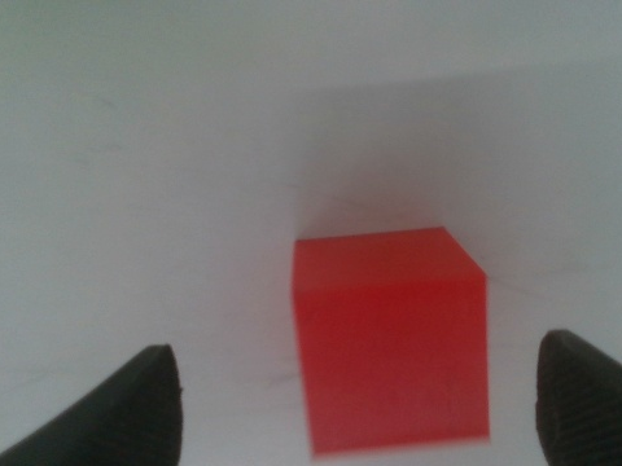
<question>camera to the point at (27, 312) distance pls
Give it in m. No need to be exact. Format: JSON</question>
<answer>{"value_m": 0.19}</answer>
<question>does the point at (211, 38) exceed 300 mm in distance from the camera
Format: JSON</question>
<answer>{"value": false}</answer>
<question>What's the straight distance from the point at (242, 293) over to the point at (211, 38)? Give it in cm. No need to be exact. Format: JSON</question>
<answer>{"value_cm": 8}</answer>
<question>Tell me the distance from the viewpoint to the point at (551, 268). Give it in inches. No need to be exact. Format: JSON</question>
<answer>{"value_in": 8}</answer>
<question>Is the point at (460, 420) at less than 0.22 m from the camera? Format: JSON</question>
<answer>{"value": true}</answer>
